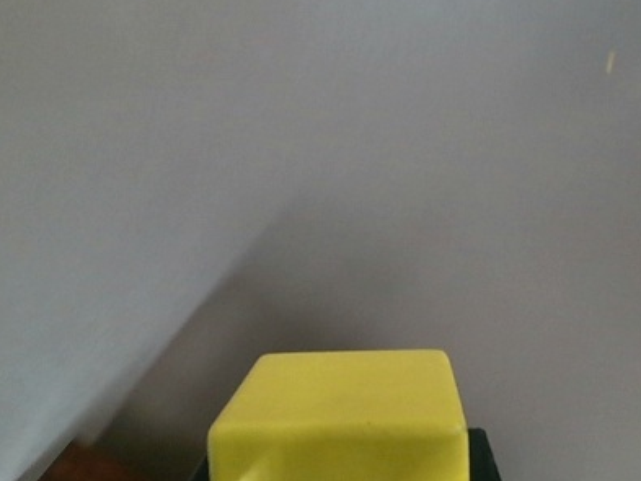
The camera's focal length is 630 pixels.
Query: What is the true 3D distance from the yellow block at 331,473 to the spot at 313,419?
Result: 0.010 m.
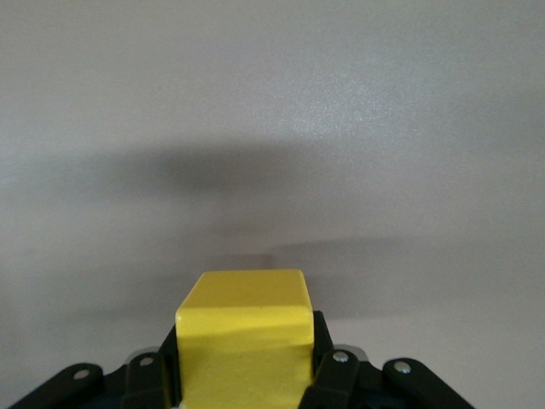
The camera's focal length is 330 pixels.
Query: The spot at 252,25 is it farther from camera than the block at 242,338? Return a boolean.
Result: True
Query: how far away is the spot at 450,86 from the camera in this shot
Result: 0.178 m.
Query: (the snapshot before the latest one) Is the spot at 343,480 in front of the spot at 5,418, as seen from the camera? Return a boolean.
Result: True
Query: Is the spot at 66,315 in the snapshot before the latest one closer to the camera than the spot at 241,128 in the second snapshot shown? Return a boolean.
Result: False
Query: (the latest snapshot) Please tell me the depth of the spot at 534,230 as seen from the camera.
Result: 0.192 m.
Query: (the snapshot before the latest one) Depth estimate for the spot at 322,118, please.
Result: 0.412 m.
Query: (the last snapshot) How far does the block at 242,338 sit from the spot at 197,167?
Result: 0.100 m.
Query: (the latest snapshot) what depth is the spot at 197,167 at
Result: 0.187 m.
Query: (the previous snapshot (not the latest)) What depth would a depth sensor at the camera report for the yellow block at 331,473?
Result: 0.117 m.
